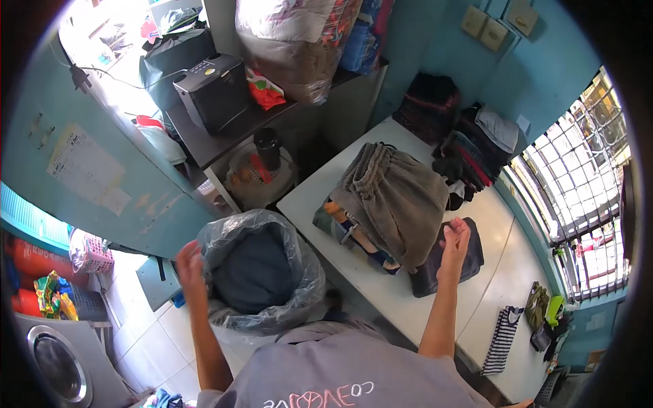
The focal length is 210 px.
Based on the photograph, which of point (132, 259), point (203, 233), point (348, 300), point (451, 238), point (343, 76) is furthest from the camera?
point (132, 259)

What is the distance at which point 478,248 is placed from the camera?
0.56 meters

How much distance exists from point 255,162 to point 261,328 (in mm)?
733

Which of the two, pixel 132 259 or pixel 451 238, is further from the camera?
pixel 132 259

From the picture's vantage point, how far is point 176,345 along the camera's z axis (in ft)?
3.05

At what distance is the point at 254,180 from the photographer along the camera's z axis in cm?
90.1

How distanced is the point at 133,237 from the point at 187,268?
436mm

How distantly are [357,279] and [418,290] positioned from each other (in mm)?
189

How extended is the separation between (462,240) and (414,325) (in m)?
0.36

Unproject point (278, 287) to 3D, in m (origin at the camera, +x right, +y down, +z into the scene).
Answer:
(-0.096, 0.183, 0.484)

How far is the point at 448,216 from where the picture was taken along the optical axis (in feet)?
2.23

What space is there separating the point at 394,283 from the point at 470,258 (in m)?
0.28

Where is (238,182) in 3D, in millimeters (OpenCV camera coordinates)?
(-358, -136, 883)

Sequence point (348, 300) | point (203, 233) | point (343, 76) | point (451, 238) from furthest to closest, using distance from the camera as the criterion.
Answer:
point (348, 300), point (343, 76), point (203, 233), point (451, 238)

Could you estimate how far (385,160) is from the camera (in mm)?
433

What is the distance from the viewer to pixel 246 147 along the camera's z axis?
38.00 inches

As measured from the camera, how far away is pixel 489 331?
20.53 inches

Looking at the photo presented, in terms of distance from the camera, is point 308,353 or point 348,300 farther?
point 348,300

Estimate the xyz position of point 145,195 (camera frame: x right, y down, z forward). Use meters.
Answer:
(-0.498, -0.049, 0.452)

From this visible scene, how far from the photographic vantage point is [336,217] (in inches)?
20.53

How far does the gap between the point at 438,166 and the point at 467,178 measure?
0.444ft

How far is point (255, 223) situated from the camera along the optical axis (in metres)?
0.47
